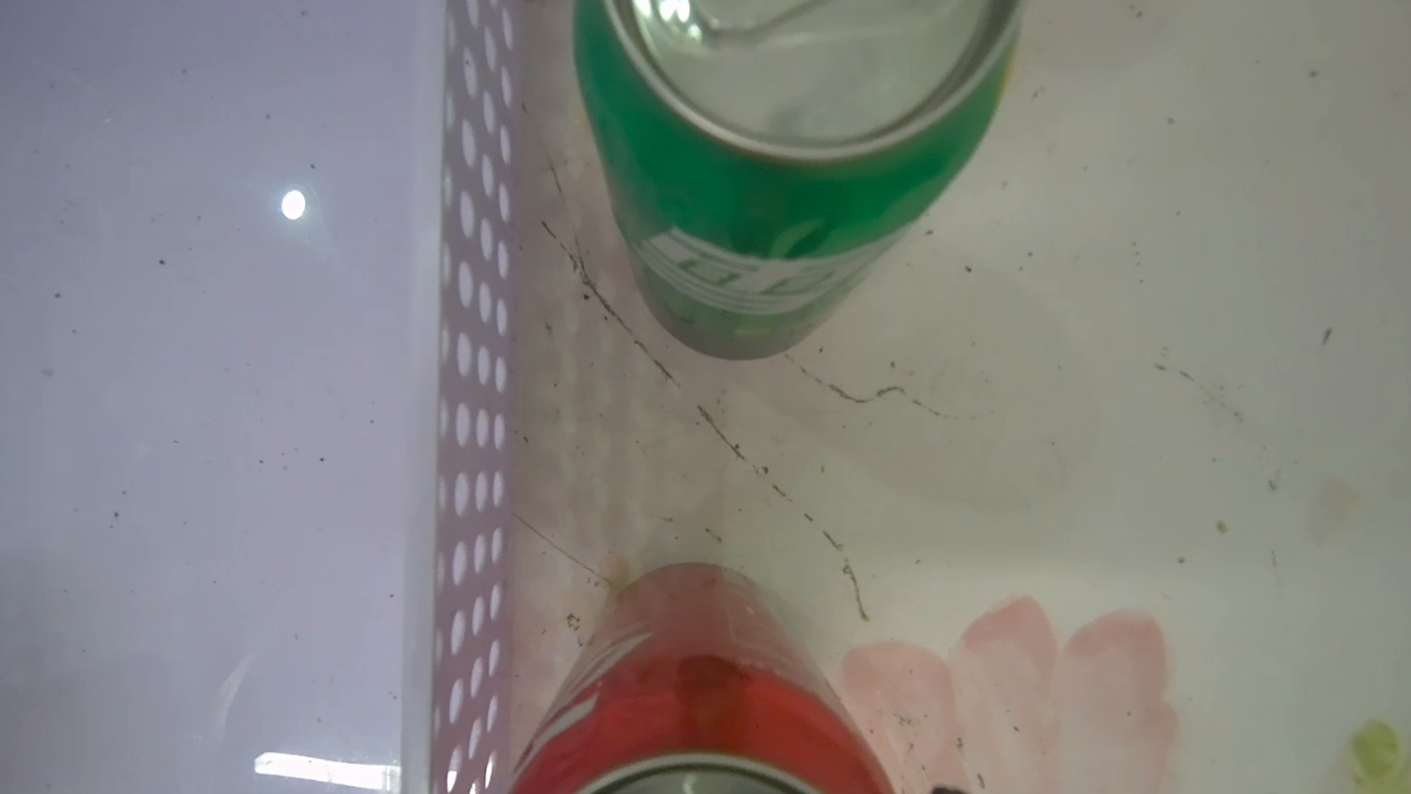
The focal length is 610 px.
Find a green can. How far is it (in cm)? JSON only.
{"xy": [774, 185], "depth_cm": 8.0}
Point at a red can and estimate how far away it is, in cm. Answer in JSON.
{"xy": [706, 704], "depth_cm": 8.8}
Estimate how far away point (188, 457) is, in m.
0.192
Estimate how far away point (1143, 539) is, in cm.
18.9
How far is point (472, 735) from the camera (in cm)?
14.3
